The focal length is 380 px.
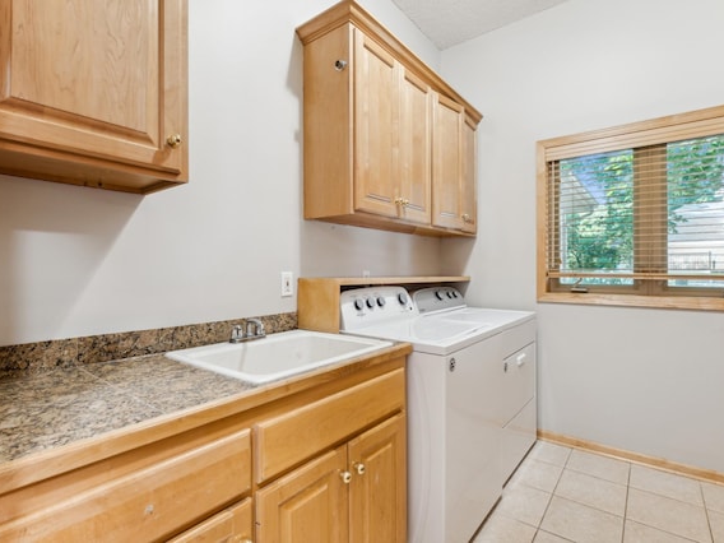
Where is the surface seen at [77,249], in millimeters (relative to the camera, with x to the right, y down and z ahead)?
(-866, -68, 1213)

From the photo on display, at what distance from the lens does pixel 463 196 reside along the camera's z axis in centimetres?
248

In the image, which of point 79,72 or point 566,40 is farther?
point 566,40

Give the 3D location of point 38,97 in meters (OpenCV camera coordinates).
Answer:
(-0.70, -0.38, 0.86)

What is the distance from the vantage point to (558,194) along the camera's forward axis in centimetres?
247

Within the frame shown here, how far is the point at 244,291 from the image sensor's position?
1639 millimetres

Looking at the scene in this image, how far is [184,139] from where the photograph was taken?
1101 millimetres

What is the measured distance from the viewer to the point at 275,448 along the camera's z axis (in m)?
0.98

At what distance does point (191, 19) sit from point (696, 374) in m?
2.94

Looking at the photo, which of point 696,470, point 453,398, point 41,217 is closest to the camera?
point 41,217

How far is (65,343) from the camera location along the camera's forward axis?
1183 millimetres

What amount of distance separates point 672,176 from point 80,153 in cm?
271

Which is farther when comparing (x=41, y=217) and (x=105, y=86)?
(x=41, y=217)

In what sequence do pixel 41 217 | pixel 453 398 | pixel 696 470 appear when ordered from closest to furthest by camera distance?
pixel 41 217 < pixel 453 398 < pixel 696 470

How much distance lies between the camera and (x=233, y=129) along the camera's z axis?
62.9 inches

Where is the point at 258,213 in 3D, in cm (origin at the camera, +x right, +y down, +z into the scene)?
(-45, -25, 169)

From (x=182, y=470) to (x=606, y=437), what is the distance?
245cm

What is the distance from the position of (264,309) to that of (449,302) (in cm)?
139

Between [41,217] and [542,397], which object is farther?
[542,397]

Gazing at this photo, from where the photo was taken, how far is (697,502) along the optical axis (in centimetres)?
180

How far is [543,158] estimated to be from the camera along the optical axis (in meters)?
2.47

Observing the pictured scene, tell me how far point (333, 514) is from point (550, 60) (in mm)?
2825

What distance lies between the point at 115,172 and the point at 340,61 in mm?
1080
